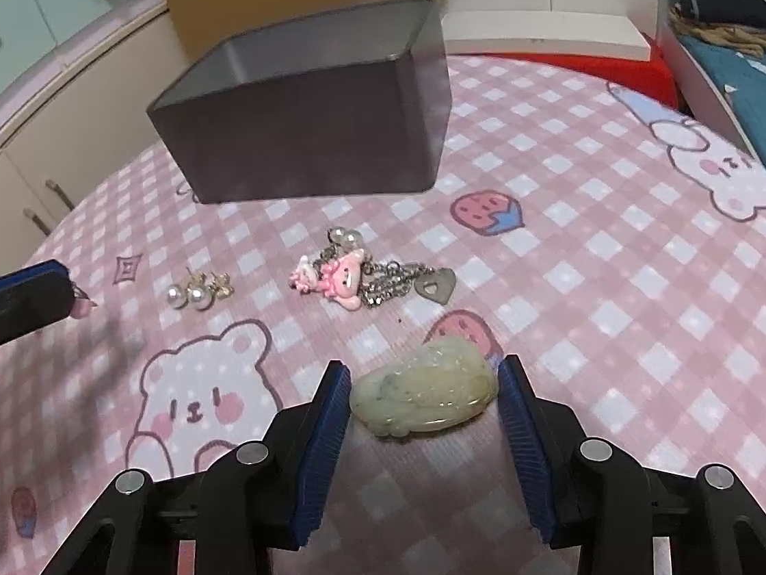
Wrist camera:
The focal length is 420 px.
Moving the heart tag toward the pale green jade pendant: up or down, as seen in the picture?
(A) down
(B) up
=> (A) down
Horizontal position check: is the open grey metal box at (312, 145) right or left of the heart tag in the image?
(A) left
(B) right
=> (A) left
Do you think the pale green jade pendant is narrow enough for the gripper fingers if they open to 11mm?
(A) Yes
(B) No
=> (B) No
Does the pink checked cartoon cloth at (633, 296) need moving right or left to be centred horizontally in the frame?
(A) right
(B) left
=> (B) left
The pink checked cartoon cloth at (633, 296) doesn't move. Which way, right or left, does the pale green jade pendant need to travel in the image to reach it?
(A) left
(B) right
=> (B) right
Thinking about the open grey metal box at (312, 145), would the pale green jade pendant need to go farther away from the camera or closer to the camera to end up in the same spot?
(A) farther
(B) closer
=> (A) farther
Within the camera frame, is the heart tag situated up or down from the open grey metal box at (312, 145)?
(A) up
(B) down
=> (B) down
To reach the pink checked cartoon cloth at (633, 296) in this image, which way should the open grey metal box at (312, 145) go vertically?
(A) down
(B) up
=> (A) down
